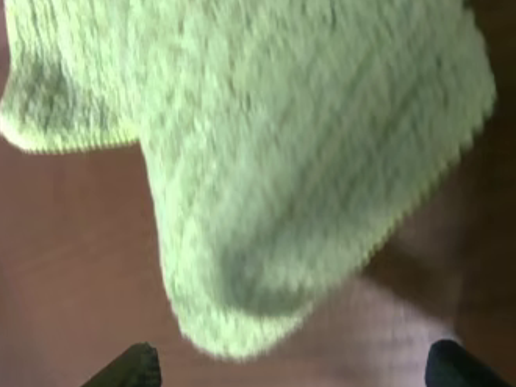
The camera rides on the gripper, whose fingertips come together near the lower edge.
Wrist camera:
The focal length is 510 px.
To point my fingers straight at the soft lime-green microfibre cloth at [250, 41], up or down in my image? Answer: up
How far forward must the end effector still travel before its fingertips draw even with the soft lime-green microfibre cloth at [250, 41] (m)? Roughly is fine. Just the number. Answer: 0.03
